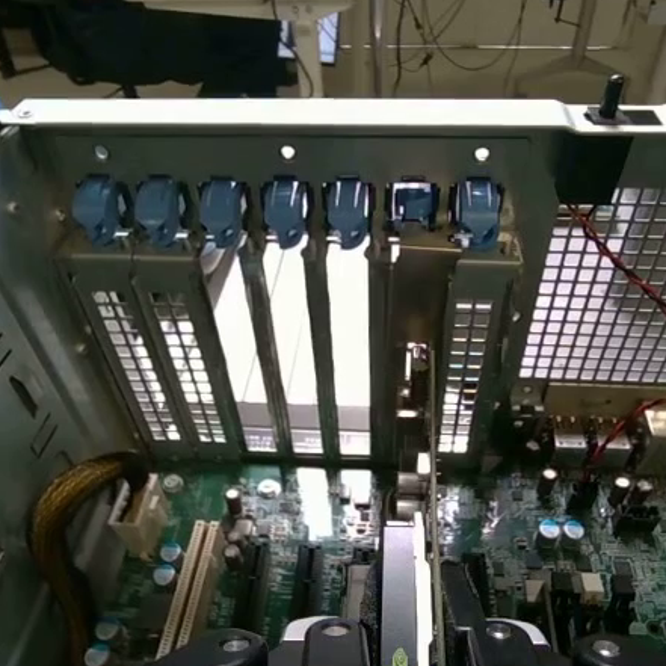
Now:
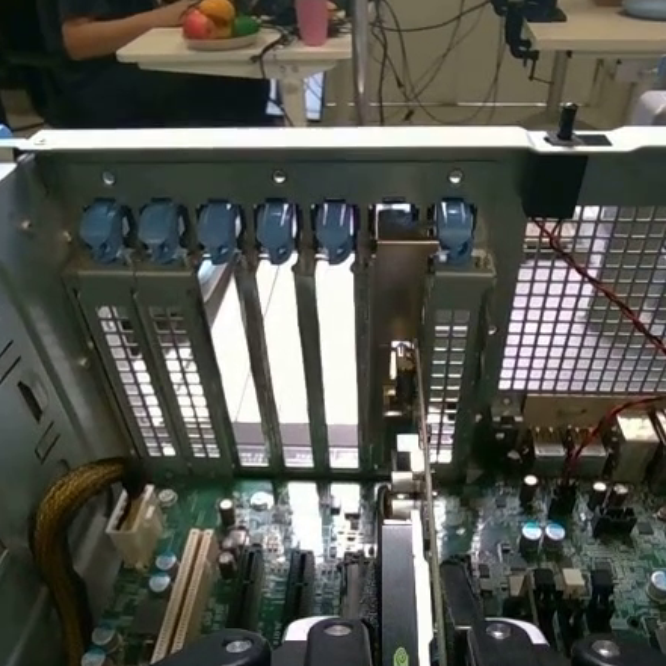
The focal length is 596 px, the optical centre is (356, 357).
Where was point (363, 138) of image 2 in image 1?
[382, 112]
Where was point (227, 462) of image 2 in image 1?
[234, 448]
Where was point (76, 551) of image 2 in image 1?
[77, 545]
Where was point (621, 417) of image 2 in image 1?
[648, 410]
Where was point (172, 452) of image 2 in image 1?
[177, 436]
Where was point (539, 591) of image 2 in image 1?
[556, 595]
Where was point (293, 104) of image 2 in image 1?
[306, 47]
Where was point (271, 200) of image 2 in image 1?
[279, 177]
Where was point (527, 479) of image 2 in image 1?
[546, 472]
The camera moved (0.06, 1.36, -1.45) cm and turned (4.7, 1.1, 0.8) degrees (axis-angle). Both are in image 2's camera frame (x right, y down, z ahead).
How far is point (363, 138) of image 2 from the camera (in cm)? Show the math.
In image 1: (382, 112)
Lens distortion: small
With the camera's turn undone = (382, 112) rotated by (-4.7, -1.1, -0.8) degrees = (367, 167)
Parallax in y = 167 - 138 = 29 px
Pixels from centre = 167 - 357 = -190 px
Depth = (focal length * move down - pixels from centre * move ahead) / parallax = (596 * 1.36 - (-190) * (-1.45)) / 29 = (810.56 - 275.5) / 29 = 535.06 / 29 = 18.5 cm
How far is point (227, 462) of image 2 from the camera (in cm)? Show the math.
In image 1: (234, 448)
Lens distortion: small
With the camera's turn undone = (234, 448) rotated by (-4.7, -1.1, -0.8) degrees = (222, 501)
Parallax in y = 501 - 462 = 39 px
Pixels from centre = 501 - 357 = 144 px
Depth = (focal length * move down - pixels from centre * move ahead) / parallax = (596 * 1.36 - 144 * (-1.45)) / 39 = (810.56 - (-208.8)) / 39 = 1019.36 / 39 = 26.1 cm
